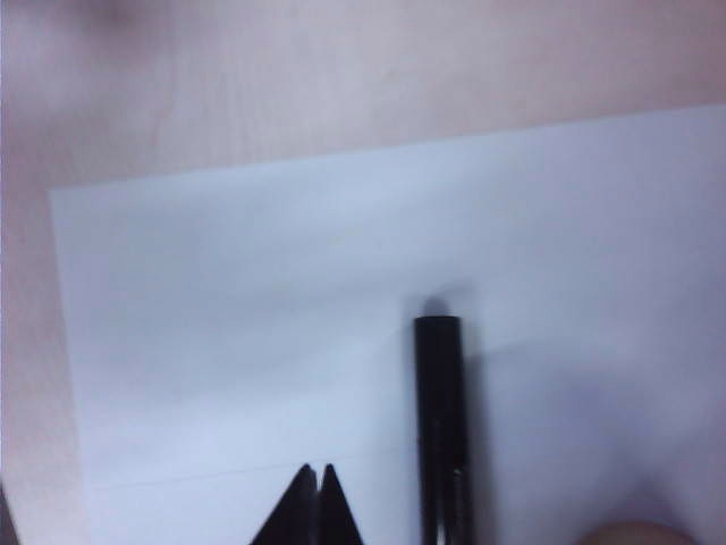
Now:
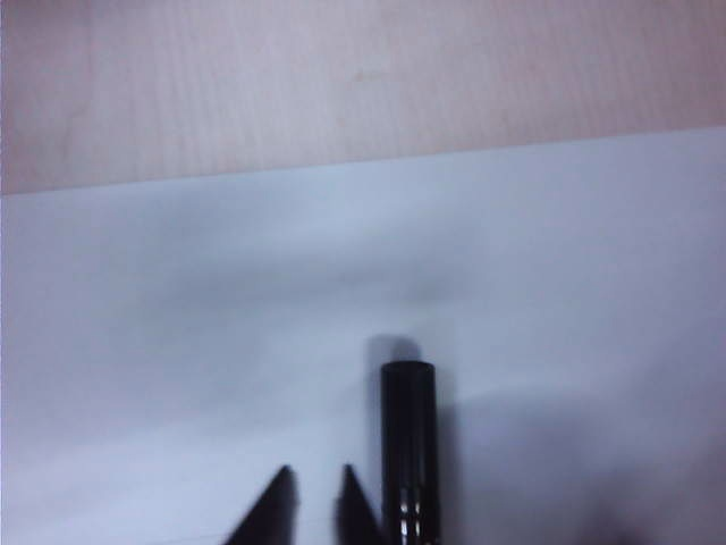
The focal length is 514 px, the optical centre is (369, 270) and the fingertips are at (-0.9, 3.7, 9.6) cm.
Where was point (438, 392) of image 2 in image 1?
[465, 342]
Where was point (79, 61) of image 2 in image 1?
[164, 73]
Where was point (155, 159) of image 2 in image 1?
[225, 151]
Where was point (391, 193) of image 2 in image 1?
[421, 172]
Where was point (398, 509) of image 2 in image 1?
[431, 440]
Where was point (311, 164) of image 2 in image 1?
[352, 149]
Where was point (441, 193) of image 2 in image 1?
[465, 170]
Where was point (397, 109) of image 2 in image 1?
[424, 100]
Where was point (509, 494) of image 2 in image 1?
[534, 435]
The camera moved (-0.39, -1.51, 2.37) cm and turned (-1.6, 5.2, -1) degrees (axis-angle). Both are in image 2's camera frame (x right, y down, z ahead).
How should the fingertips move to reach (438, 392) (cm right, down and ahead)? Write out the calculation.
Match in image 1: (465, 342)
Lens distortion: small
Without the rotation = (465, 342) rotated by (1.6, -5.2, 1) degrees = (416, 328)
Disparity in y = 328 - 392 = -64 px
Pixels from centre = 328 - 270 = 58 px
Depth = (focal length * move down - pixels from centre * move ahead) / disparity = (514 * (-1.51) - 58 * 2.37) / (-64) = (-776.14 - 137.46) / (-64) = -913.6 / (-64) = 14.3 cm
Right of the camera = (x - centre x) * depth / focal length = (438 - 369) * 14.3 / 514 = 1.9 cm
Down from the camera = (y - centre y) * depth / focal length = (392 - 270) * 14.3 / 514 = 3.4 cm
From the fingertips = (right, down, depth) - fingertips = (1.9, 3.4, 14.3) - (-0.9, 3.7, 9.6) = (2.8, -0.3, 4.7) cm
Between the fingers? no
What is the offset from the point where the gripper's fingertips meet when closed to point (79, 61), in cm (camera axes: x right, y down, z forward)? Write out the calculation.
Match in image 1: (164, 73)
Lens distortion: small
Without the rotation = (164, 73) rotated by (1.6, -5.2, 1) degrees = (109, 43)
Disparity in x = 109 - 79 = 30 px
Pixels from centre = 109 - 369 = -260 px
Depth = (focal length * move right - pixels from centre * move ahead) / disparity = (514 * (-0.39) - (-260) * 2.37) / 30 = (-200.46 - (-616.2)) / 30 = 415.74 / 30 = 13.9 cm
Right of the camera = (x - centre x) * depth / focal length = (79 - 369) * 13.9 / 514 = -7.8 cm
Down from the camera = (y - centre y) * depth / focal length = (61 - 270) * 13.9 / 514 = -5.7 cm
From the fingertips = (right, down, depth) - fingertips = (-7.8, -5.7, 13.9) - (-0.9, 3.7, 9.6) = (-6.9, -9.4, 4.3) cm
Between the fingers? no
